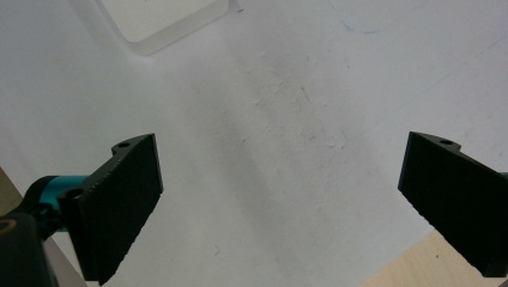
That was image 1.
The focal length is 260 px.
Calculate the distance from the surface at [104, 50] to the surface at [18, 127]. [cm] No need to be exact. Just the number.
9
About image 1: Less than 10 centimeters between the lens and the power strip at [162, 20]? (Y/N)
N
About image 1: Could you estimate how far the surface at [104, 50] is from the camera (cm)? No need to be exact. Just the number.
21
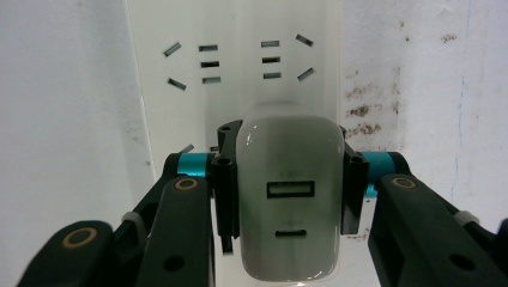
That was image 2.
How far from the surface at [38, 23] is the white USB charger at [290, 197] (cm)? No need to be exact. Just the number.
14
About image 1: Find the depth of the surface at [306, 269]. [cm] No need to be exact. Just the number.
23
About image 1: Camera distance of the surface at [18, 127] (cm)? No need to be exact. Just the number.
20
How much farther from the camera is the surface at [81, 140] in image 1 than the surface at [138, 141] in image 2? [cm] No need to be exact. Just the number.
6
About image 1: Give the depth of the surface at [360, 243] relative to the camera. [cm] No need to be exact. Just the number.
24
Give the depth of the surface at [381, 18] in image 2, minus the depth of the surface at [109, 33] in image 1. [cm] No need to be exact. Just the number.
-7
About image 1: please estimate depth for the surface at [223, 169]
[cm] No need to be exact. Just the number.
22
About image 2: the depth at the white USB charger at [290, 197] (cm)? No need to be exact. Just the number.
8
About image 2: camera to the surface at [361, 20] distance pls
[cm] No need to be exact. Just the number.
13
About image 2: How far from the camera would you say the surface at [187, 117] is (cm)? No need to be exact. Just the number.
11
